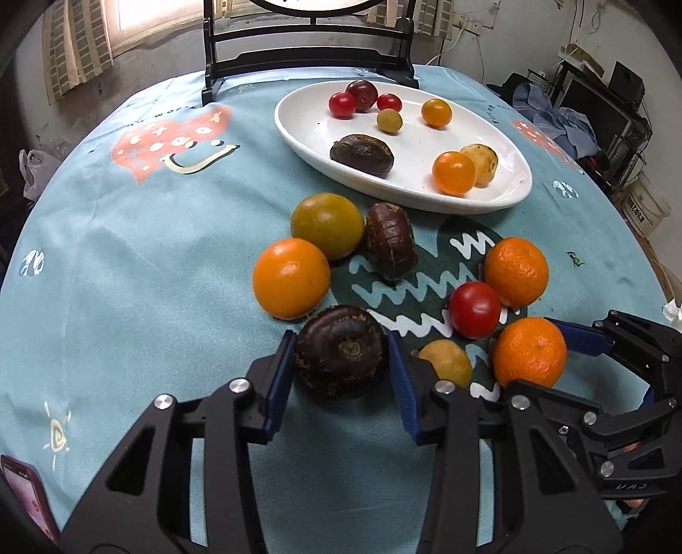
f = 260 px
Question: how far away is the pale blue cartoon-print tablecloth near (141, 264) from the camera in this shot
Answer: 136 mm

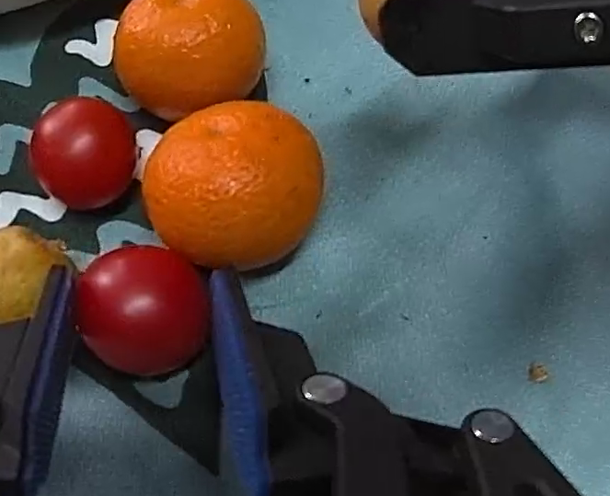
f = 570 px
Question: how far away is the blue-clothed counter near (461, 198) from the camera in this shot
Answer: 163 mm

